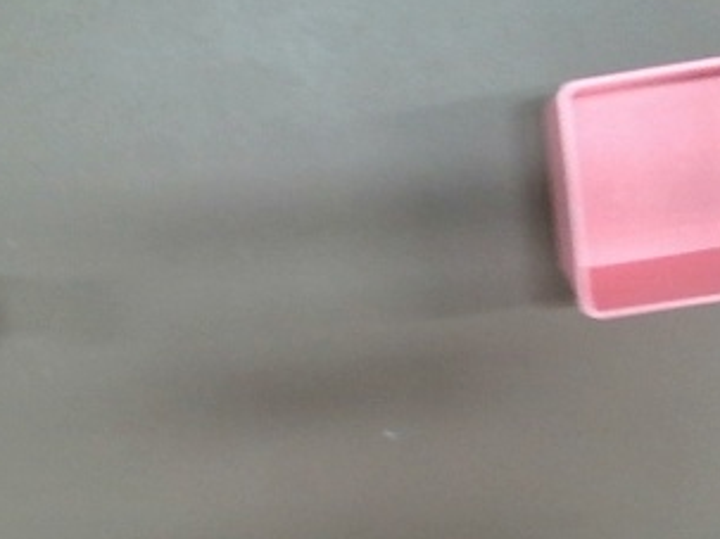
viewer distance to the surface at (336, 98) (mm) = 475
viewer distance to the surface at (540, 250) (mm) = 492
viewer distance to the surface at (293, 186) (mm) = 482
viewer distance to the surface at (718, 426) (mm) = 513
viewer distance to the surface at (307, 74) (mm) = 473
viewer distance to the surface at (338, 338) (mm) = 497
